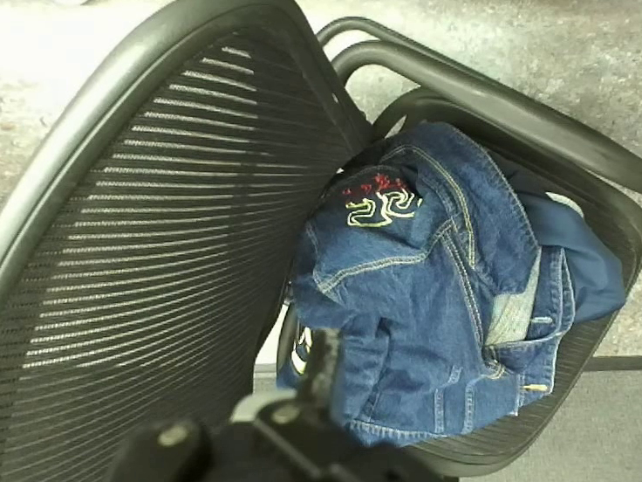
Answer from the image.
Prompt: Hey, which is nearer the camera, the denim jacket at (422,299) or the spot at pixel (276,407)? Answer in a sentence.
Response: Between the denim jacket at (422,299) and the spot at pixel (276,407), the one that comes first in depth is the spot at pixel (276,407).

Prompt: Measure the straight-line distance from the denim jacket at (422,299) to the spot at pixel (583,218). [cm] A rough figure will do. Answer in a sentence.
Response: The segment joining the denim jacket at (422,299) and the spot at pixel (583,218) has a length of 25 cm.

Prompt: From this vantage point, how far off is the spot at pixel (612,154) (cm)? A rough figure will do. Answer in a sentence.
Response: In camera coordinates, the spot at pixel (612,154) has a depth of 60 cm.

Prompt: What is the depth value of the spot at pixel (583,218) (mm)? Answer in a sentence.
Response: The z-distance from the camera to the spot at pixel (583,218) is 778 mm.

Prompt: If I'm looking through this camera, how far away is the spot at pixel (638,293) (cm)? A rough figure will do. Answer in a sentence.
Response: In this image, the depth of the spot at pixel (638,293) is roughly 126 cm.

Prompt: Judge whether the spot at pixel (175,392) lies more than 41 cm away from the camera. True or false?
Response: true

